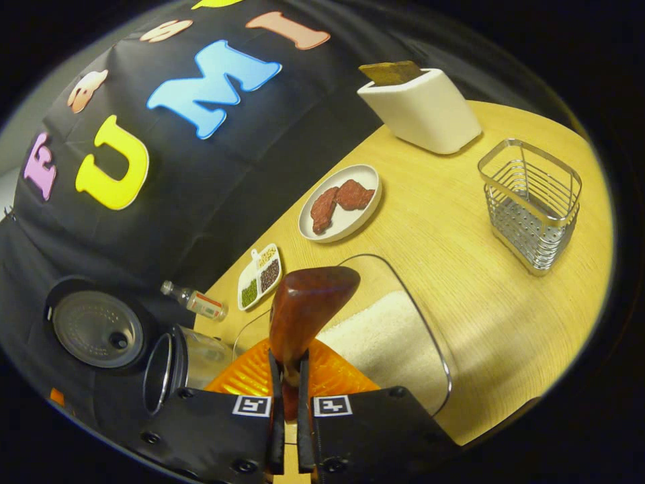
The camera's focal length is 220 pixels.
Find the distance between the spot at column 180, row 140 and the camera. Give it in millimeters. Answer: 495
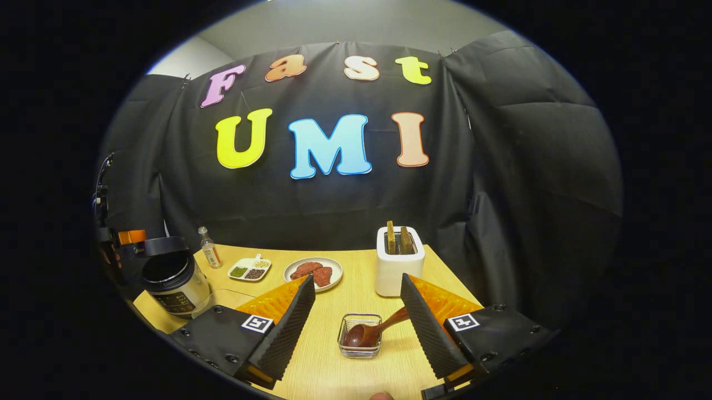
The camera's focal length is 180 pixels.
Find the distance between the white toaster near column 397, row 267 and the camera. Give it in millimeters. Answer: 400
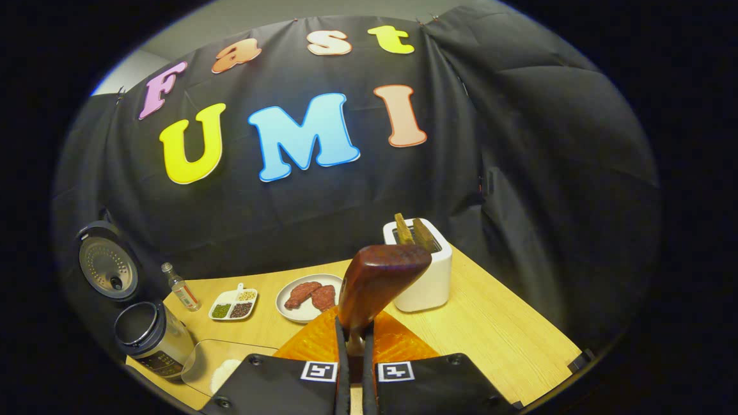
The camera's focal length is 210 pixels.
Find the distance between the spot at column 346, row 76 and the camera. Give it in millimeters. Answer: 686
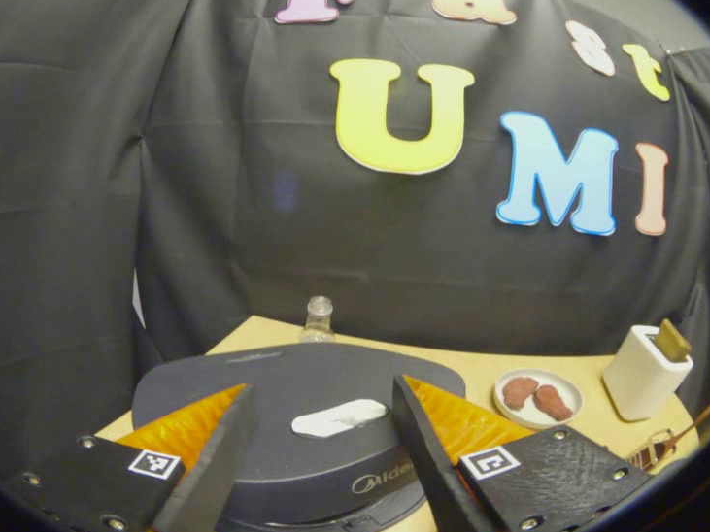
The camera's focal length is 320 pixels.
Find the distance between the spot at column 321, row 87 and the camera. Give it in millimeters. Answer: 676
